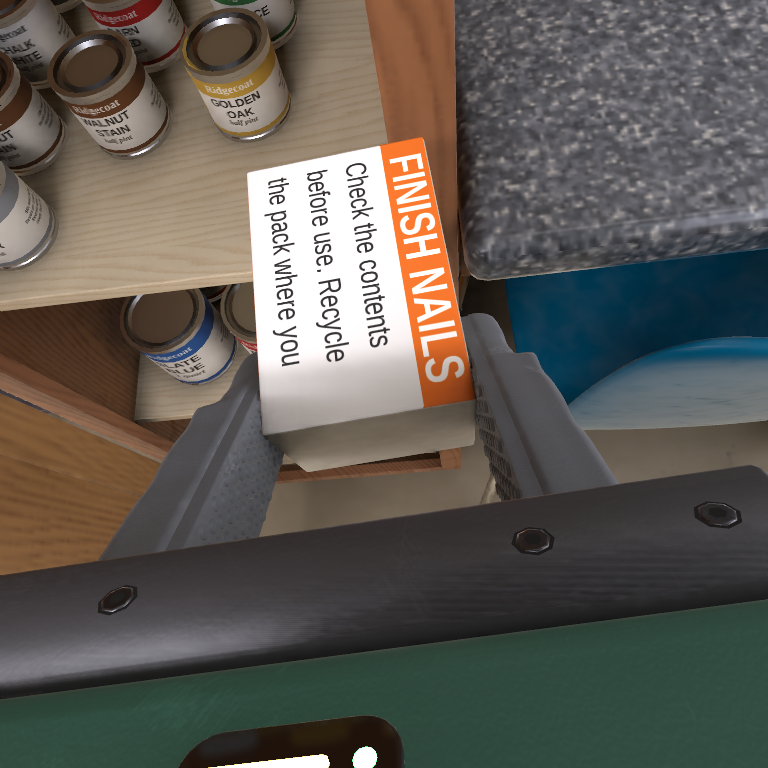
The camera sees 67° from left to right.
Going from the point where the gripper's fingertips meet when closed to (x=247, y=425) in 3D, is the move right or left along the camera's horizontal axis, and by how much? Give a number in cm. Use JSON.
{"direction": "left", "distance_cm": 3.0}

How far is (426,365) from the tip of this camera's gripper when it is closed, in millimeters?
40

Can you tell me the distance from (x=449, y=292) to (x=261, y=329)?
0.169 feet

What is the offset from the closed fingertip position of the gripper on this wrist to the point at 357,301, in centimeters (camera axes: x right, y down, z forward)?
(-0.4, -1.7, -2.8)

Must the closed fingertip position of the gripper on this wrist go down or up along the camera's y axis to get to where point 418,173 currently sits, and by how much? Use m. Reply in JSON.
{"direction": "up", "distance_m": 0.056}

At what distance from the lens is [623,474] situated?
115.7cm

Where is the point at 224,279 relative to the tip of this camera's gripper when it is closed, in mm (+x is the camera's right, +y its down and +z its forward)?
(-129, -82, 299)

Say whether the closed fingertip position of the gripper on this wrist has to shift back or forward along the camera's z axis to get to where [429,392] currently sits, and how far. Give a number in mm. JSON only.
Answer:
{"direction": "back", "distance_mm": 40}

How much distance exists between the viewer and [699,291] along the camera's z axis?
778 mm

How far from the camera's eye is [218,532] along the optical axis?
0.368ft

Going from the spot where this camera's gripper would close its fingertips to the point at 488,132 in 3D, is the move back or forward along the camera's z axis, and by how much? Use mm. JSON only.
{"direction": "forward", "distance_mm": 193}

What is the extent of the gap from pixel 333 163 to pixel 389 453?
0.293 ft

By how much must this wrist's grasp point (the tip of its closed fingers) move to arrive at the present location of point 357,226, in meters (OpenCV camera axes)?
(-0.004, -0.040, -0.020)

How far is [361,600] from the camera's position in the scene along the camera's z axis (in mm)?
64

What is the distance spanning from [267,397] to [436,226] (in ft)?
0.217

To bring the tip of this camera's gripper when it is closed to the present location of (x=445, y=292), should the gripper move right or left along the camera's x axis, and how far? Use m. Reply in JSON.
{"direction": "right", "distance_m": 0.020}

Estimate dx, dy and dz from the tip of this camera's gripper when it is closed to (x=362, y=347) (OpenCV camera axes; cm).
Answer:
(-0.2, -0.4, -3.3)

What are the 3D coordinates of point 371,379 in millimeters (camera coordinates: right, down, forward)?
(-3, -1, 149)

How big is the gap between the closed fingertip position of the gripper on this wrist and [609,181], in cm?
24.9

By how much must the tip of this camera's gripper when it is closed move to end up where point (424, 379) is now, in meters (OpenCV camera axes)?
(0.013, 0.004, -0.039)
